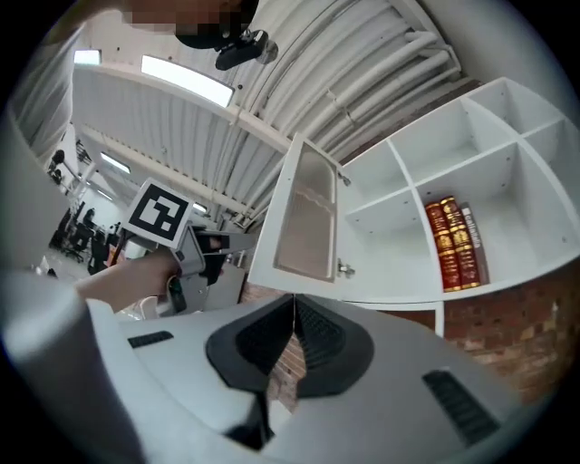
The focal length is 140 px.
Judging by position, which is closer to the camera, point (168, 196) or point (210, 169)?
point (168, 196)

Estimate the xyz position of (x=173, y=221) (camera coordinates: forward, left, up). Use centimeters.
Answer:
(12.3, 13.1, 0.7)

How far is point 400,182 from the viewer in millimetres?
586

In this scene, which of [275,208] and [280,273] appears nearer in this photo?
[280,273]

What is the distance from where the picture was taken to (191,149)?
6.705ft

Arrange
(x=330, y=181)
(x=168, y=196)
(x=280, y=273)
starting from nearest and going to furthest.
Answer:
(x=168, y=196)
(x=280, y=273)
(x=330, y=181)

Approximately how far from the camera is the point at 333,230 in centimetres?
46.7

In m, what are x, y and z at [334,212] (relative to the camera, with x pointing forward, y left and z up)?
(0.506, -0.161, 0.059)

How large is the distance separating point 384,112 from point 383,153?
0.667 metres

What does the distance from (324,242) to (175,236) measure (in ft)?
1.267

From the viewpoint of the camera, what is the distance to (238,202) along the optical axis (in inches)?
127.70

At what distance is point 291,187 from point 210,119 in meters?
2.167

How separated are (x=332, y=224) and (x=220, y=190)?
3211 millimetres

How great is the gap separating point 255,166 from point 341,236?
2.103 metres

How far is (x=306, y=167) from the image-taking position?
0.507 metres

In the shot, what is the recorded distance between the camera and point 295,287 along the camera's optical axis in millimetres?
323

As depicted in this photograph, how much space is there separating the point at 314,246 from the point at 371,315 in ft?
1.108

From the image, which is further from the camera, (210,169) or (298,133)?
(210,169)

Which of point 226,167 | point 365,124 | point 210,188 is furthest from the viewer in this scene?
point 210,188

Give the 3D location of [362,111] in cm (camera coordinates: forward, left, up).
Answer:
(79.7, -54.3, 90.4)

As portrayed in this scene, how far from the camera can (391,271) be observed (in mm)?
478

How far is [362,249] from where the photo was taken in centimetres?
54.0

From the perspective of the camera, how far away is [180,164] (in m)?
2.409
